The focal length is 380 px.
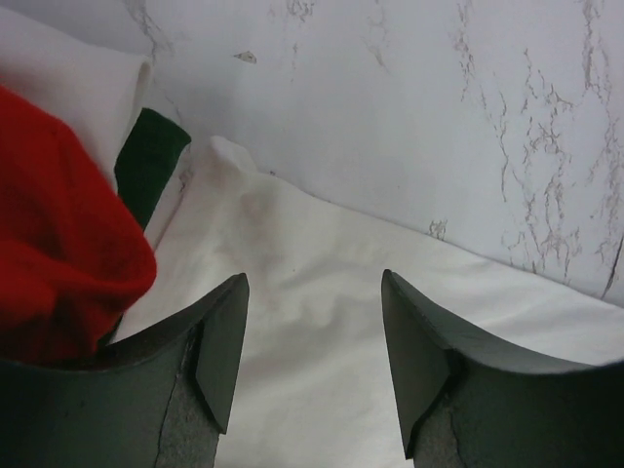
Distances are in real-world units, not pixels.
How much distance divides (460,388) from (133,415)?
55 millimetres

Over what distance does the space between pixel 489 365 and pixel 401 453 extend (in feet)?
0.76

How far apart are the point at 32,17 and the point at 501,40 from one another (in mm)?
257

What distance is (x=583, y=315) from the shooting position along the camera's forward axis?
28.2 centimetres

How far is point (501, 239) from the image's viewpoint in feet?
0.84

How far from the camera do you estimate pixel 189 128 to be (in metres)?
0.20

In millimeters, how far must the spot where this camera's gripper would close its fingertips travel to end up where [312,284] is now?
78

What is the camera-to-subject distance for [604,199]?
27.4 cm

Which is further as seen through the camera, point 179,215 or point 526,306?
point 526,306

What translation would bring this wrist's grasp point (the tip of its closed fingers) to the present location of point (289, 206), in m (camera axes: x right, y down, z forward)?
(-0.015, -0.035, 0.068)

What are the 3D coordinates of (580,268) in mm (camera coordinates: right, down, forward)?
(192, 24, 276)

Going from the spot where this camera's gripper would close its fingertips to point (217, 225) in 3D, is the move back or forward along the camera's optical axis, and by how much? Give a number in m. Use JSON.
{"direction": "forward", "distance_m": 0.060}

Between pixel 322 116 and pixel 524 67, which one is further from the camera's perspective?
pixel 524 67

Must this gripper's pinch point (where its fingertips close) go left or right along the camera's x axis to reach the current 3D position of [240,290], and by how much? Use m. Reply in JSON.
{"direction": "left", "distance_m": 0.025}

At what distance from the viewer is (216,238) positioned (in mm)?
210

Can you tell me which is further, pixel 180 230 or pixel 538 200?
pixel 538 200

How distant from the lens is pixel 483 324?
260 millimetres

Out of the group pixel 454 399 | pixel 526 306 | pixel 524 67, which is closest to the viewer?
pixel 454 399

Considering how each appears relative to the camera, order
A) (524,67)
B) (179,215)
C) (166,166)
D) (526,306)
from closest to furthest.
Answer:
1. (166,166)
2. (179,215)
3. (524,67)
4. (526,306)

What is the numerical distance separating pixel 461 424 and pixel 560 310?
0.26 meters

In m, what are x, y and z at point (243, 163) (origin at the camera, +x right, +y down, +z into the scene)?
(-0.041, -0.039, 0.209)

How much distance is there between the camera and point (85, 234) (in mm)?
76

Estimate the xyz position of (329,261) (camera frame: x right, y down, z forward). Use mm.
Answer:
(7, 16, 227)

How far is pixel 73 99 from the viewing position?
0.09 meters

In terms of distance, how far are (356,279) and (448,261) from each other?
6.4 centimetres

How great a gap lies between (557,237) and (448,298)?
0.309 feet

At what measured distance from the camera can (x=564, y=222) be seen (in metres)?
0.27
